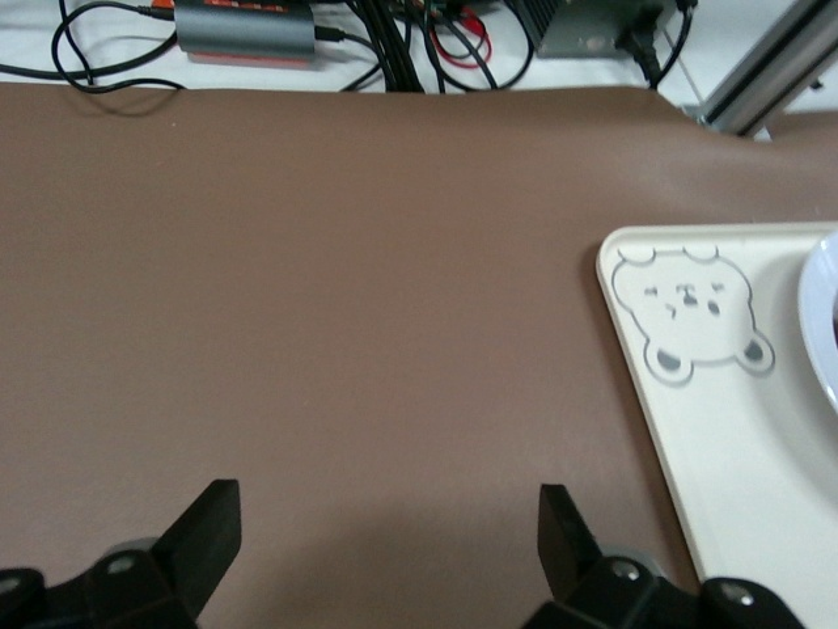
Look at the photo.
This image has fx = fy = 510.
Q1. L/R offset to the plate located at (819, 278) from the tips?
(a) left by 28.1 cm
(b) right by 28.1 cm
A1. (b)

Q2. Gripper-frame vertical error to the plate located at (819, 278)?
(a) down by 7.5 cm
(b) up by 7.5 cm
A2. (b)

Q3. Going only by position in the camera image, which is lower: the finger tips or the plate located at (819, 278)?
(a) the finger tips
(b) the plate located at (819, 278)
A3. (a)

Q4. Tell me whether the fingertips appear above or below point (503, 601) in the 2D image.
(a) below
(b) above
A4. (b)

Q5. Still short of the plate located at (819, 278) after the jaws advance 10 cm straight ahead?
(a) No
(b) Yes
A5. (b)

